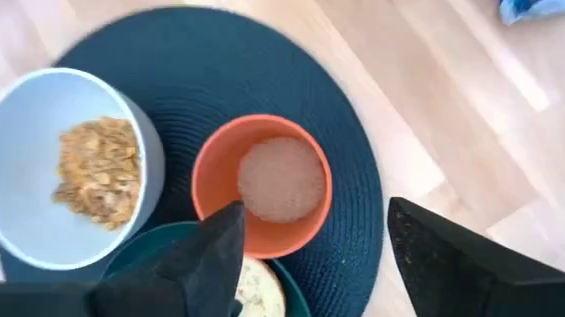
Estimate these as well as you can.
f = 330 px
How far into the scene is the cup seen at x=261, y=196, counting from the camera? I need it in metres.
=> ~0.276 metres
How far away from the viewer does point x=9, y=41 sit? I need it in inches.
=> ~13.5 inches
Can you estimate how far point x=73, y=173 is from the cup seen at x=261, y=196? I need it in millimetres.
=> ~173 millimetres
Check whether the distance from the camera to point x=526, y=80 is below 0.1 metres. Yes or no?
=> No
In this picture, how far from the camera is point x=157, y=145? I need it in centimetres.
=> ~25.6 centimetres
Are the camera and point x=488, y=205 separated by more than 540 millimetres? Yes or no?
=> No
